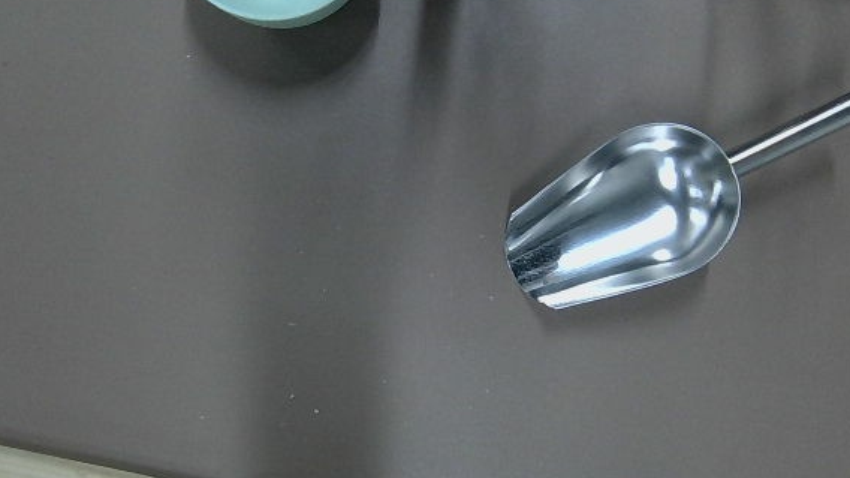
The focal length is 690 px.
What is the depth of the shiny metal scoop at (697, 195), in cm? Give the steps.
Actual size ≈ 8.6 cm
Edge pixels: (674, 123), (717, 254)
Size in the image = √((717 - 674)² + (254 - 123)²) = 138 px
Depth = focal length × actual size / size in the image = 690 × 8.6 / 138 = 43.0 cm
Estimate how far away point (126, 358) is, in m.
0.48
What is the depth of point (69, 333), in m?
0.48
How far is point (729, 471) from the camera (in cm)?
46.7
